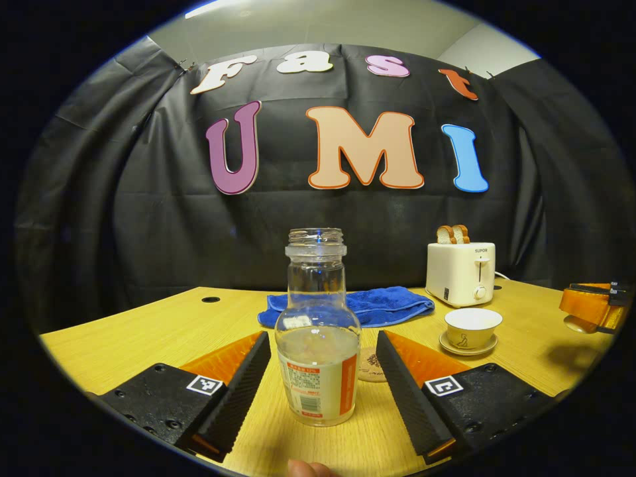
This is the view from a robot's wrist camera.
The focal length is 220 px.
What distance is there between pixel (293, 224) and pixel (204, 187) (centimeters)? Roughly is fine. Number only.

35

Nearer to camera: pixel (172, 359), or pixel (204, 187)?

pixel (172, 359)

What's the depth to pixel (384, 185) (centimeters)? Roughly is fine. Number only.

56

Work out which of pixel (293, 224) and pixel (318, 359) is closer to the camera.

pixel (318, 359)

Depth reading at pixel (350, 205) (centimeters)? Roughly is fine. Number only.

57

